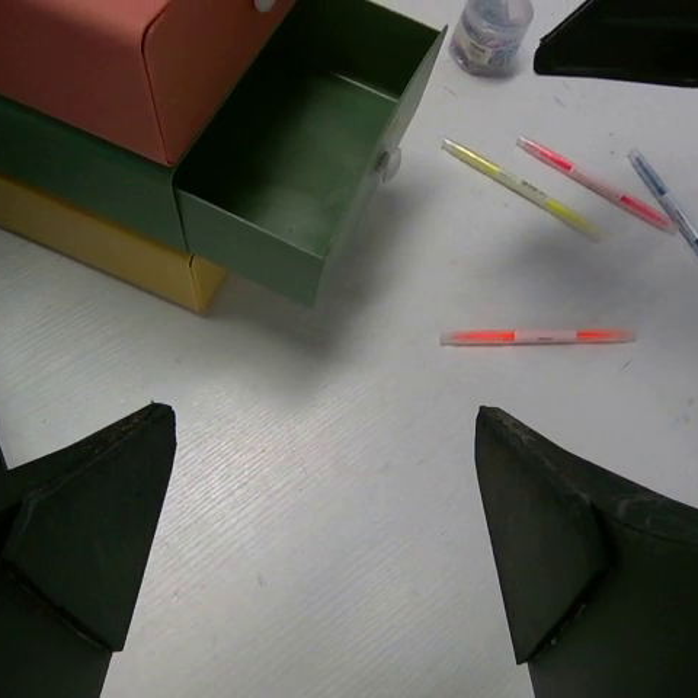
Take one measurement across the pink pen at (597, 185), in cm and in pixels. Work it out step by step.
Real size ≈ 14.7 cm
Endpoints: (518, 141), (669, 226)
Size in pixels = √((669 − 518)² + (226 − 141)²) = 173 px
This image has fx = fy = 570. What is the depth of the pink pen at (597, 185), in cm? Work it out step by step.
Distance from the camera = focal length × real size / size in pixels = 570 × 14.7 / 173 = 48.4 cm
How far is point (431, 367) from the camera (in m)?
0.405
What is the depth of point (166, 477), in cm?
14.5
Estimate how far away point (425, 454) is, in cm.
38.0
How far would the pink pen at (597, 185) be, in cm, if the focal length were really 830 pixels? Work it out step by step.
Distance from the camera = focal length × real size / size in pixels = 830 × 14.7 / 173 = 70.5 cm
